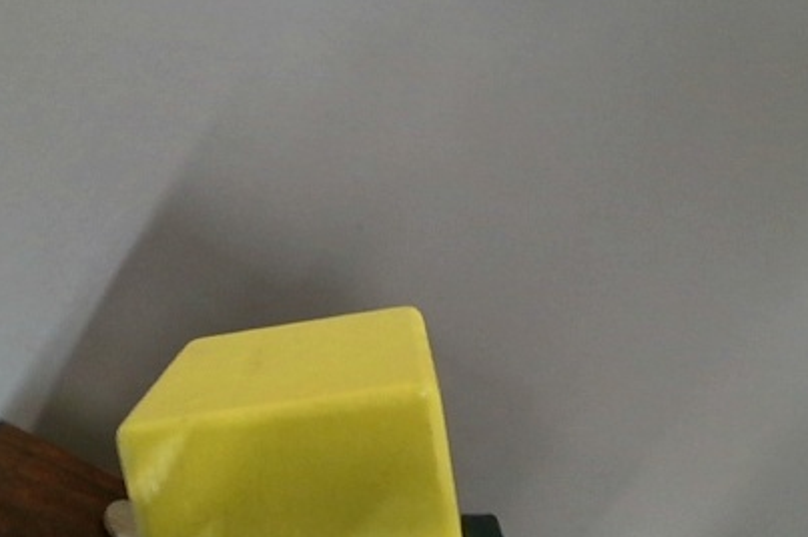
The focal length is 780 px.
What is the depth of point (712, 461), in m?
0.52
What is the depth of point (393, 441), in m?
0.11
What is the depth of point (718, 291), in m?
0.48
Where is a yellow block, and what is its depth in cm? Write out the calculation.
Location: (285, 453)
Endpoints: (142, 534), (451, 485)
Size in pixels = sqrt((451 - 142)^2 + (534 - 485)^2) = 313 px
Real size: about 4.8 cm
Depth = focal length * real size / size in pixels = 780 * 4.8 / 313 = 12.0 cm
